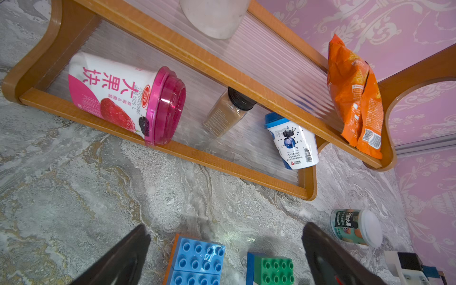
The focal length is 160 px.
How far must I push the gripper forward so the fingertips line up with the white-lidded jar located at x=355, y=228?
0.162 m
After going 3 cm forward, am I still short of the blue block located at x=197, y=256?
yep
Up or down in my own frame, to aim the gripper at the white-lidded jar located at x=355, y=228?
down
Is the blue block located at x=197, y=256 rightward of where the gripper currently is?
nope
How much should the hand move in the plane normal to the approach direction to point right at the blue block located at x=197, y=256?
left by 0.037 m / down by 0.128 m
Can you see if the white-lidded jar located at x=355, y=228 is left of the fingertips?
nope
